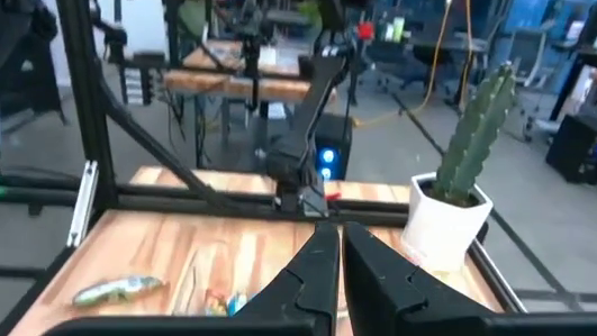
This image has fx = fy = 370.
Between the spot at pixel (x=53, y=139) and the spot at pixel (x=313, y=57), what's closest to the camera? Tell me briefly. The spot at pixel (x=313, y=57) is nearer the lens.
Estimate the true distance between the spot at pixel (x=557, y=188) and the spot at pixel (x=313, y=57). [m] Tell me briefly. I get 3.05 m.
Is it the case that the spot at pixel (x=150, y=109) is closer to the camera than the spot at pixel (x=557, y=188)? Yes
